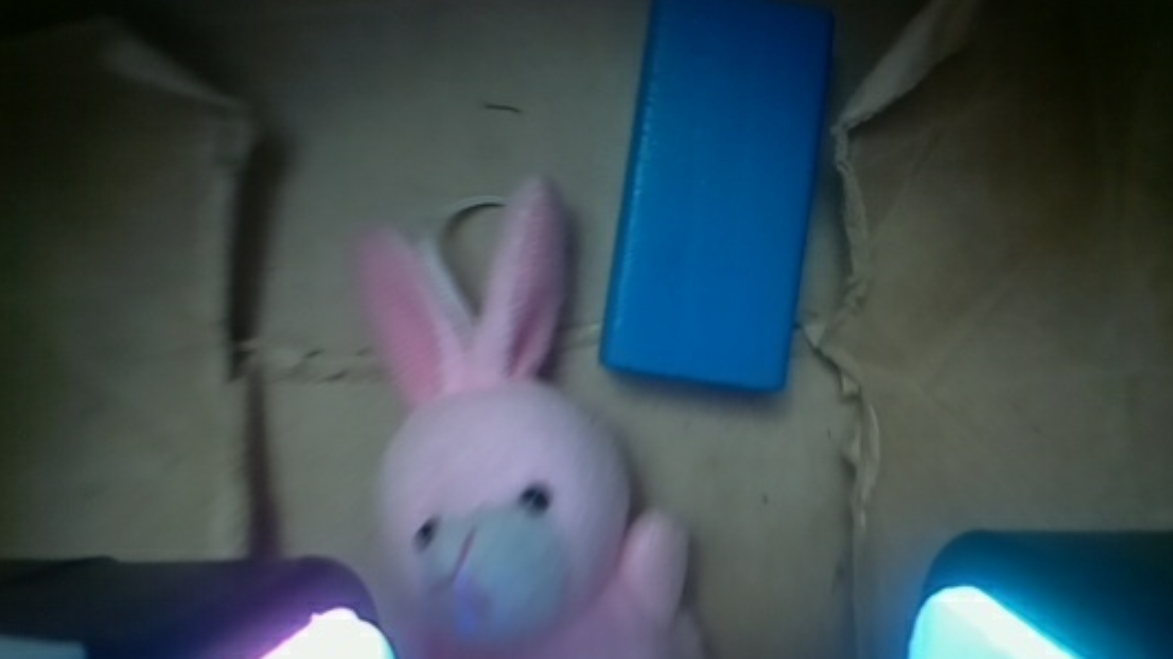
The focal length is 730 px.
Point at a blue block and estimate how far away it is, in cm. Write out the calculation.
Position in the image: (730, 117)
Endpoints: (628, 174), (808, 201)
Span in pixels = sqrt((808 - 628)^2 + (201 - 174)^2) = 182 px
Real span: about 2.9 cm
Distance from the camera = focal length * real span / span in pixels = 730 * 2.9 / 182 = 11.6 cm
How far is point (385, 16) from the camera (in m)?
0.124
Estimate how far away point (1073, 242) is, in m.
0.125
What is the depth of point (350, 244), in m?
0.124
